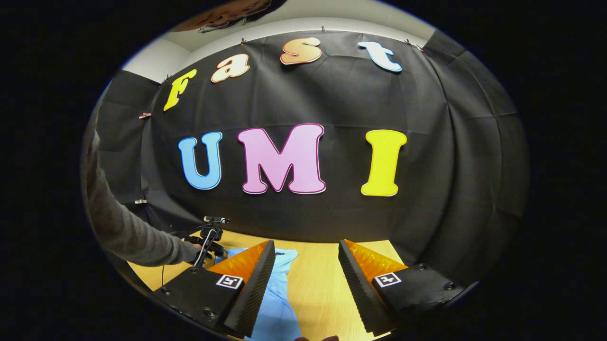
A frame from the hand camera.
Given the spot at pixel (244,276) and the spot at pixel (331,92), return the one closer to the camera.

the spot at pixel (244,276)

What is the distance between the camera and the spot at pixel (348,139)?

549 mm

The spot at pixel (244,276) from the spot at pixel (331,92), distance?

650 mm

